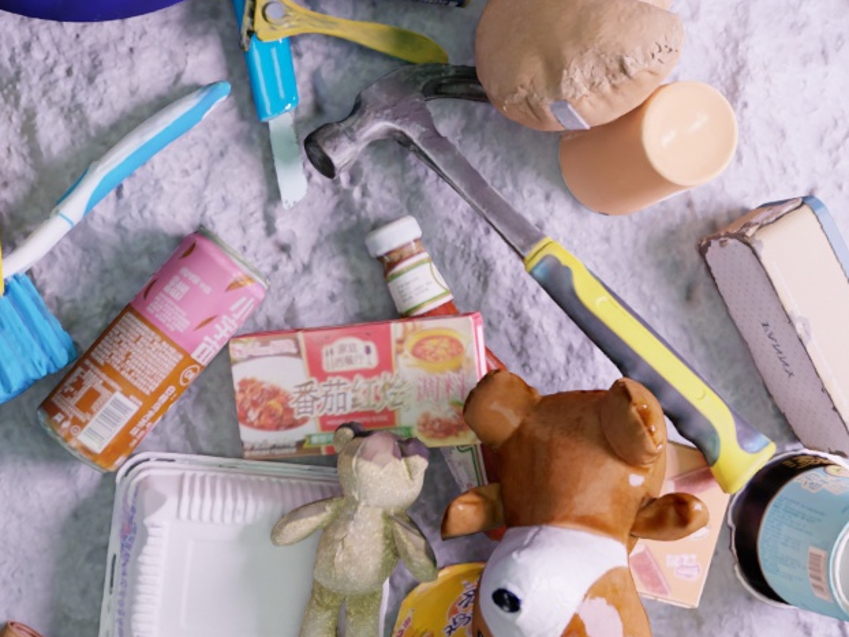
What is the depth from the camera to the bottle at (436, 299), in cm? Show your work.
Opposite edges: (389, 221), (485, 482)
Physical size across the line of sight ≈ 17.2 cm
Apparent size = √((485 − 389)² + (482 − 221)²) = 278 px
Focal length ≈ 1250 px
Distance = focal length × physical size ÷ apparent size = 1250 × 17.2 ÷ 278 = 77.3 cm
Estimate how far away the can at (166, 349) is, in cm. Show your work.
Opposite edges: (235, 253), (66, 448)
Physical size across the line of sight ≈ 15.0 cm
Apparent size = √((235 − 66)² + (448 − 253)²) = 258 px
Distance = focal length × physical size ÷ apparent size = 1250 × 15.0 ÷ 258 = 72.7 cm
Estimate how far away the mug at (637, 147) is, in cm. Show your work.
Opposite edges: (564, 182), (734, 113)
Physical size across the line of sight ≈ 11.0 cm
Apparent size = √((734 − 564)² + (182 − 113)²) = 183 px
Distance = focal length × physical size ÷ apparent size = 1250 × 11.0 ÷ 183 = 75.1 cm
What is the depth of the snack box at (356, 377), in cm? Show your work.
Opposite edges: (234, 394), (487, 371)
Physical size across the line of sight ≈ 15.0 cm
Apparent size = √((487 − 234)² + (394 − 371)²) = 254 px
Distance = focal length × physical size ÷ apparent size = 1250 × 15.0 ÷ 254 = 73.8 cm
